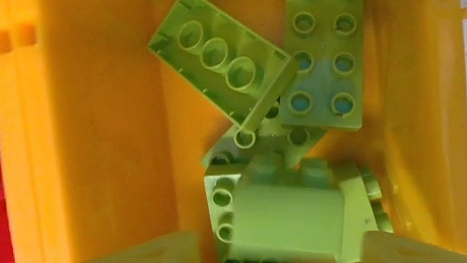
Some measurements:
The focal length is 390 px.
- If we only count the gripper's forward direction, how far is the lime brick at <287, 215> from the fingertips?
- 2.5cm forward.
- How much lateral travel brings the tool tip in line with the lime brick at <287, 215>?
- Approximately 0.3cm to the right.
